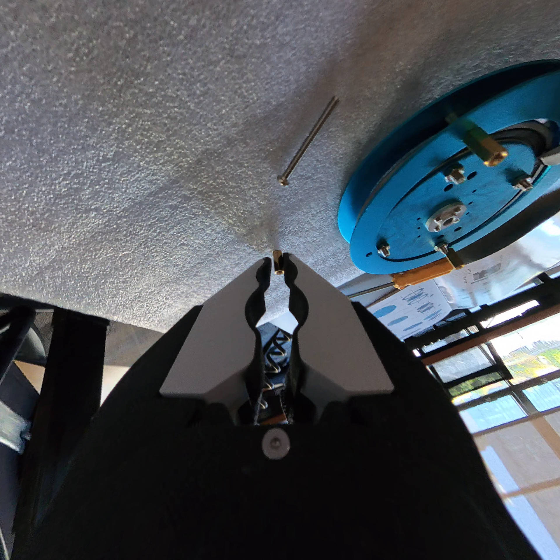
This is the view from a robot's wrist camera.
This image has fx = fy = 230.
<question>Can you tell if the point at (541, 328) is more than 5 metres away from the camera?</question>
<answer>no</answer>
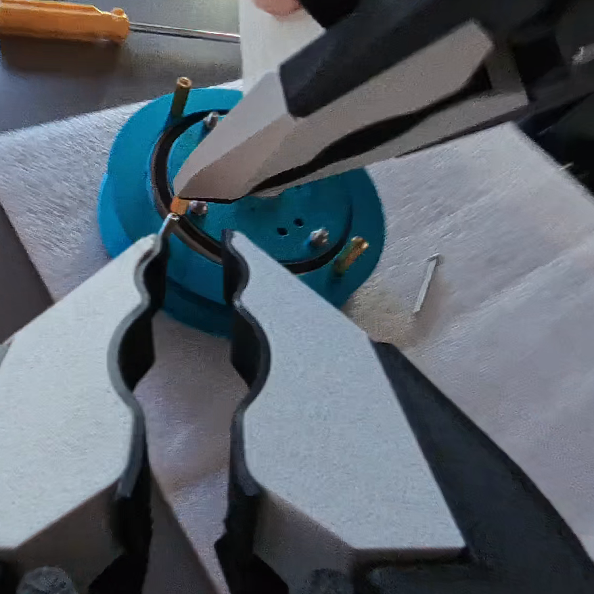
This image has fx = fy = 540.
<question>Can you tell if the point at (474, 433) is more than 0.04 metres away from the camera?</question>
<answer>yes</answer>
